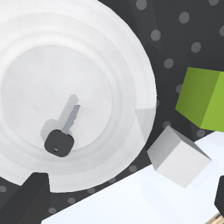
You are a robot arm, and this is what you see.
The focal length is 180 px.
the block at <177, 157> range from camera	6.3 in
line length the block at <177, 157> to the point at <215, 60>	3.9 in
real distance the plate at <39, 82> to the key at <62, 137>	2.2 in
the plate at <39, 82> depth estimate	6.7 in
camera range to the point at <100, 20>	5.8 in
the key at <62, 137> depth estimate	7.1 in
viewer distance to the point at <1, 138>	7.1 in
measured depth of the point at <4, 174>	7.1 in
